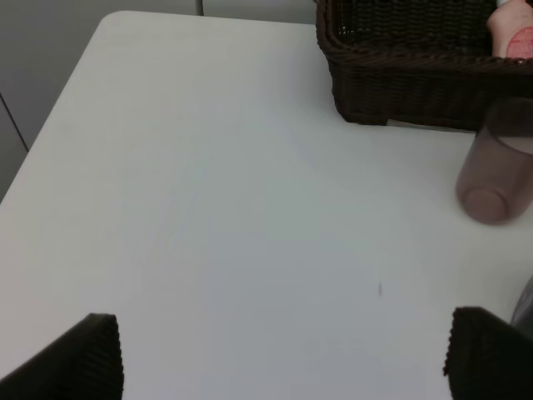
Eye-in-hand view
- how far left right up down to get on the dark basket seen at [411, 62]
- 0.123 m right / 0.015 m up.
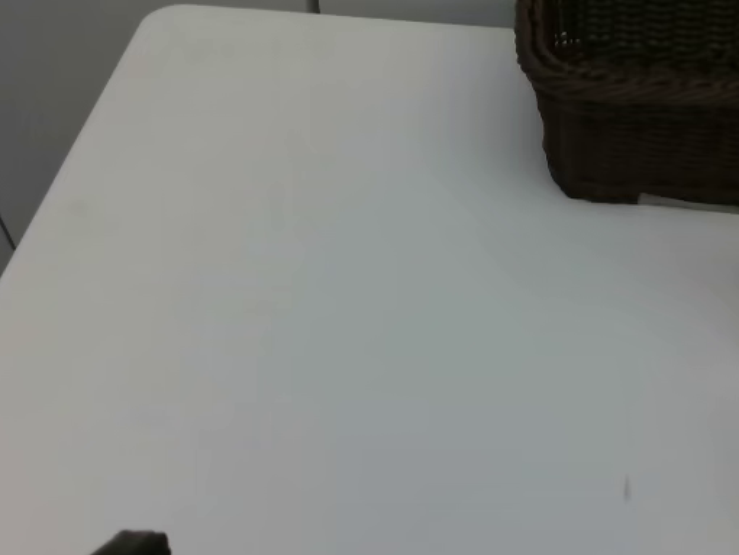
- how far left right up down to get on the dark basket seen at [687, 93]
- 0.126 m right / 0.015 m up.
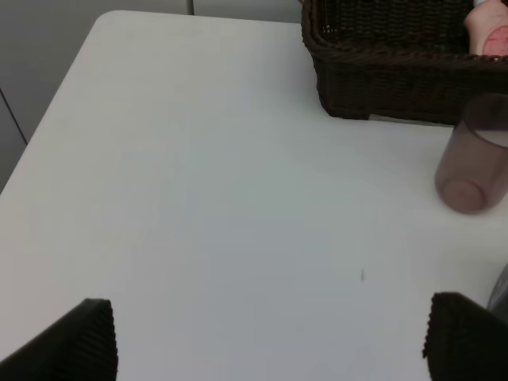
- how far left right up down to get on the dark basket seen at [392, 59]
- 0.123 m right / 0.015 m up.
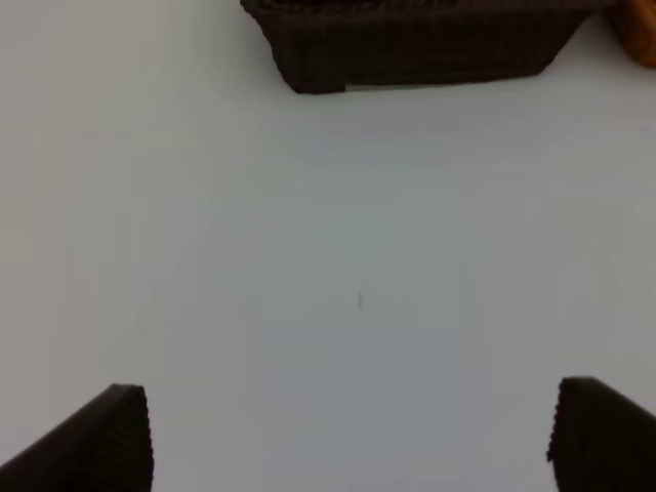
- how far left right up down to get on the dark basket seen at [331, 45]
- 0.002 m left / 0.032 m up.
